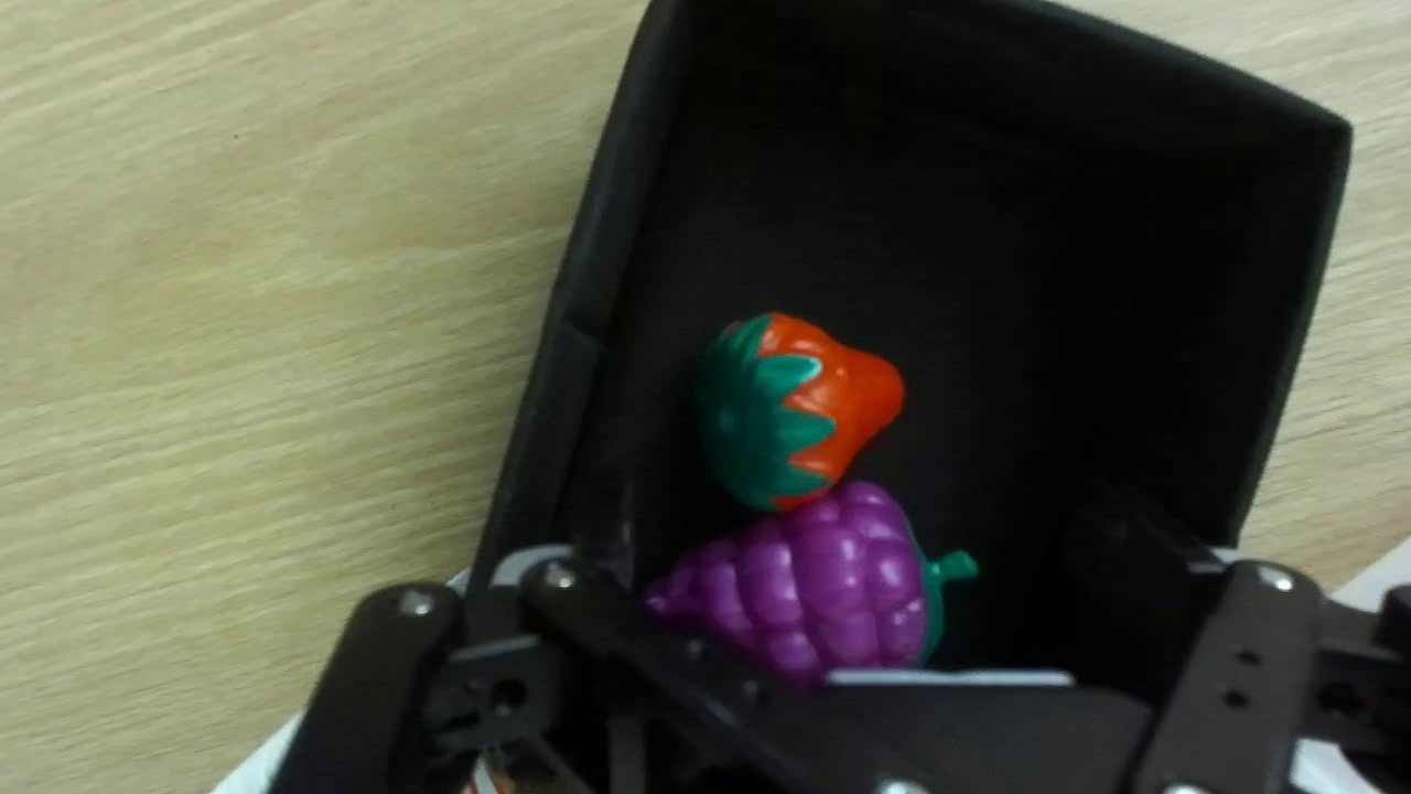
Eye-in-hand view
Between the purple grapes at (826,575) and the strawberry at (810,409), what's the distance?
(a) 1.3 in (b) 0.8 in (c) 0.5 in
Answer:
(a) 1.3 in
